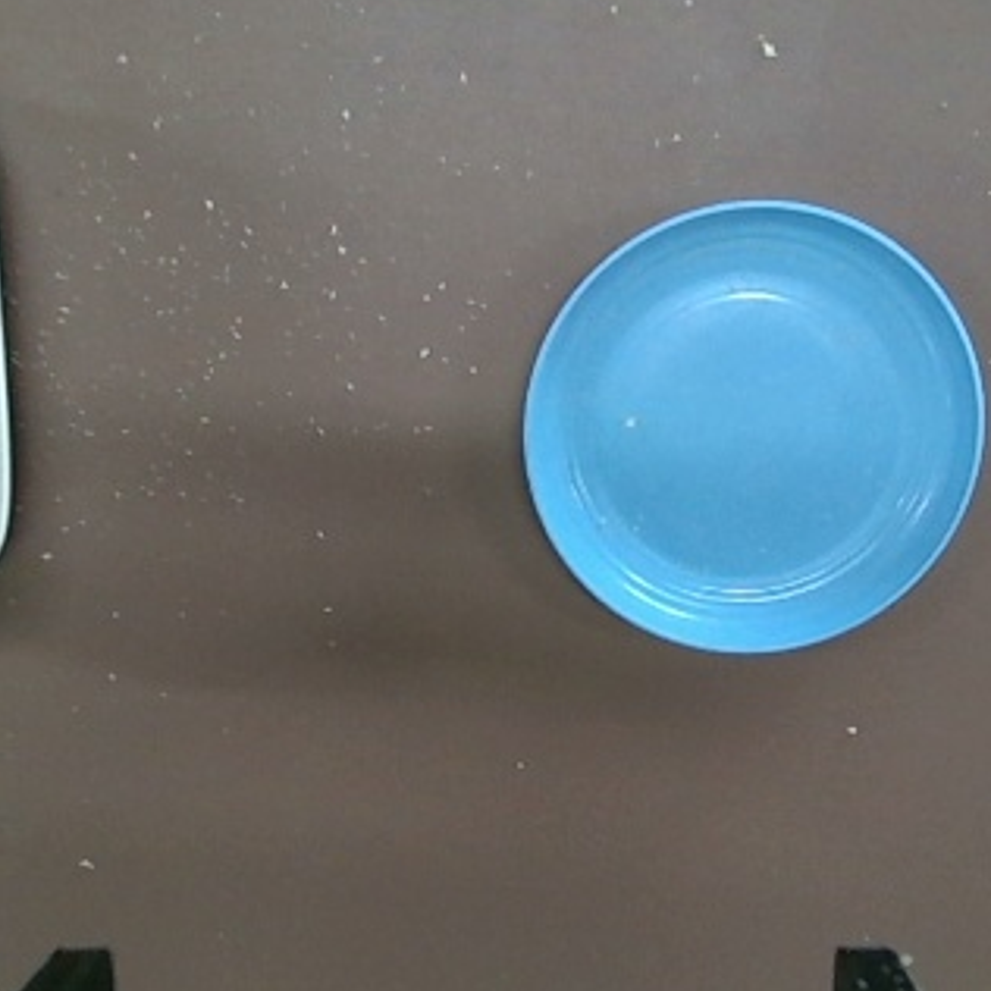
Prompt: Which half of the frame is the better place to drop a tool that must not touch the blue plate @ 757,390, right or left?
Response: left

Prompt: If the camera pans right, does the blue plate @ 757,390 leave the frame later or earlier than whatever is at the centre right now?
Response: later

